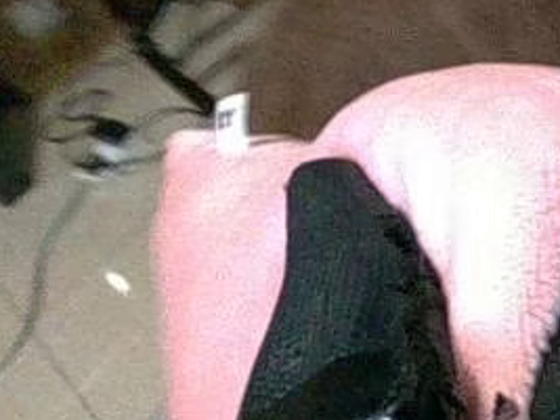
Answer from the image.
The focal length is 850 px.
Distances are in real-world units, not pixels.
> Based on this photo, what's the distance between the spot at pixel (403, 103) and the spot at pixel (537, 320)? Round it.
4 centimeters
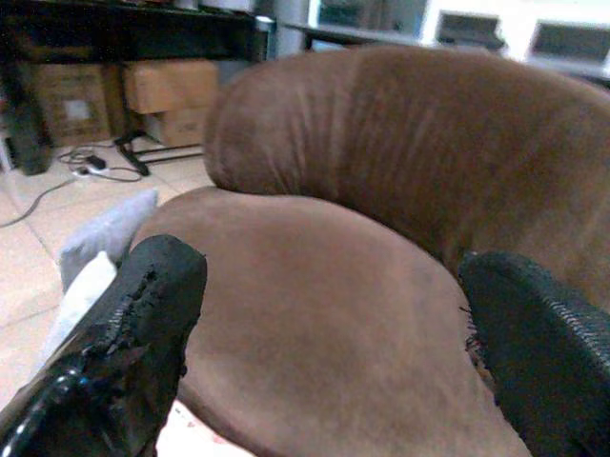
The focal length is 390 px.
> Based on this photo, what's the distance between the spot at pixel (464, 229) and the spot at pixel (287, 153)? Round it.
41 centimeters
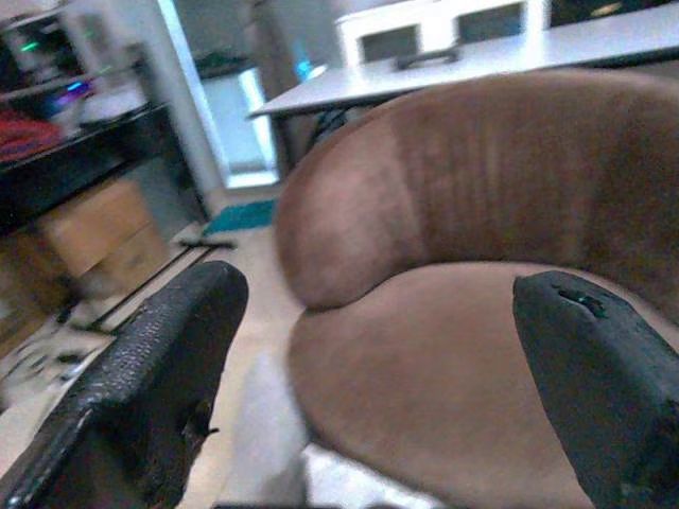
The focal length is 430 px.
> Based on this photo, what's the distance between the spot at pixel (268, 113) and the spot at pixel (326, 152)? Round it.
36 centimeters
